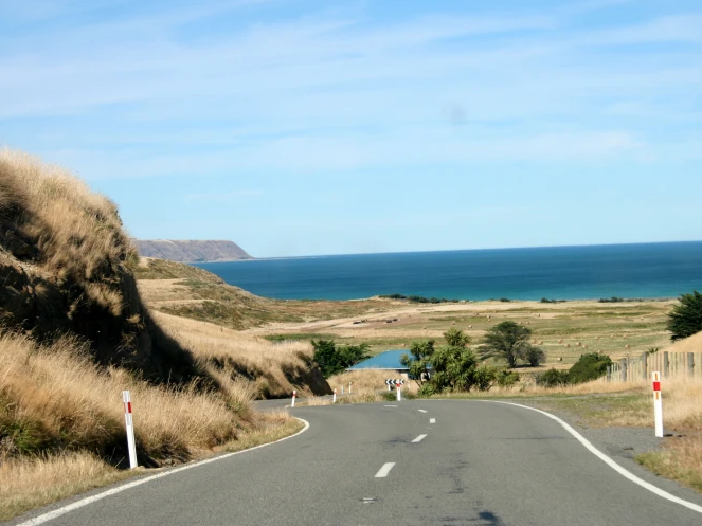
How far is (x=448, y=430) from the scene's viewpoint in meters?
18.3

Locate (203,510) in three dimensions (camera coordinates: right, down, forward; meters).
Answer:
(-1.47, 2.47, 8.21)

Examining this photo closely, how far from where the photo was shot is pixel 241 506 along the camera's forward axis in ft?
27.9

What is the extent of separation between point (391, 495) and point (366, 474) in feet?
5.96

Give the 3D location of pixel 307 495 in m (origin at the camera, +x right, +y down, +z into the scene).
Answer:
(-0.48, 2.59, 9.13)

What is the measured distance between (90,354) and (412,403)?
17.7 meters

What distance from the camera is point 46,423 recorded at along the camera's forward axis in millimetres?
11128

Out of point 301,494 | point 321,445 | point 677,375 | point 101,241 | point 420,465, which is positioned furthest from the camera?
point 677,375

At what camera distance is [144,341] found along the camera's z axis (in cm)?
2096

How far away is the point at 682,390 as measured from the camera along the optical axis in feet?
69.8

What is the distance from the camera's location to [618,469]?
10887 millimetres

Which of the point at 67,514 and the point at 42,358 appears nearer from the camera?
the point at 67,514

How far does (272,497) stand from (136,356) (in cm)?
1181

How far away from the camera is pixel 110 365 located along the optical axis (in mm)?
17581

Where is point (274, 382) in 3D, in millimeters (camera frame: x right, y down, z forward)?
(-4197, 6595, 45340)

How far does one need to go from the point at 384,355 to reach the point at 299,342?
83.4ft

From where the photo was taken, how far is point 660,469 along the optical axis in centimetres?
1054

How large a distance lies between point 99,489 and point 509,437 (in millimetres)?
8588

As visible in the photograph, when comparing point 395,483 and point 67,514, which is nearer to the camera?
point 67,514

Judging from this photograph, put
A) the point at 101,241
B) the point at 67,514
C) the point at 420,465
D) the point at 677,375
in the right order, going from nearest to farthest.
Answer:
1. the point at 67,514
2. the point at 420,465
3. the point at 101,241
4. the point at 677,375

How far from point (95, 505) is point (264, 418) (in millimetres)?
14094

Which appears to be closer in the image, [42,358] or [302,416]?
[42,358]

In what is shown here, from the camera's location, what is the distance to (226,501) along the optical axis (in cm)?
878
